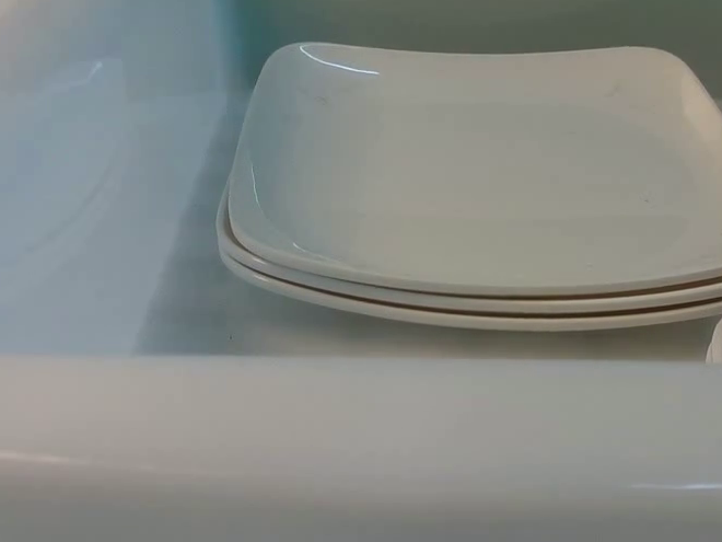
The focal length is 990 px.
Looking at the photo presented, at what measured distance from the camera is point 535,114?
50.5cm

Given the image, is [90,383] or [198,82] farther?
[198,82]

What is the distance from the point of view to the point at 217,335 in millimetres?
389

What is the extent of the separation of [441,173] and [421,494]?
350 mm

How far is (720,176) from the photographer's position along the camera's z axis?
0.427m

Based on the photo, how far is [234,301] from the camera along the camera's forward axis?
0.408 m

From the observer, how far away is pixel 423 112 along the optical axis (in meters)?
0.509

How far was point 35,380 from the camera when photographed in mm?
131

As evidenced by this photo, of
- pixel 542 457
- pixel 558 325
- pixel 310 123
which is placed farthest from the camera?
pixel 310 123

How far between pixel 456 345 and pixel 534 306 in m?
0.033

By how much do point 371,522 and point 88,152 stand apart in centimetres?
26.5

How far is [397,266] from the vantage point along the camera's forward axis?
389 millimetres

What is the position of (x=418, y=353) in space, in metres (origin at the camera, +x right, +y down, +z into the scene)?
(0.022, 0.031, 0.371)

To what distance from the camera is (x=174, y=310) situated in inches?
15.85

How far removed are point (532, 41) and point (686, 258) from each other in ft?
0.822

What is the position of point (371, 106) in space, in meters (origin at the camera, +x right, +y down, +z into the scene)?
(0.006, -0.085, 0.513)

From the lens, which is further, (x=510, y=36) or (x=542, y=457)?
(x=510, y=36)

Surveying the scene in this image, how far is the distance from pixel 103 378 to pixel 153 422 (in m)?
0.011

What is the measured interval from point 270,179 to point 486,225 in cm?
9.8

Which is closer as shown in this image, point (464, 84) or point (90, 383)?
point (90, 383)

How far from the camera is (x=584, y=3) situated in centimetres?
57.6

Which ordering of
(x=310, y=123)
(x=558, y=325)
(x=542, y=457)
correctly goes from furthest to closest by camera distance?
(x=310, y=123)
(x=558, y=325)
(x=542, y=457)

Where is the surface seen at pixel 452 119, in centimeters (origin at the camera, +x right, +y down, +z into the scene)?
(4.6, -7.7, 50.0)
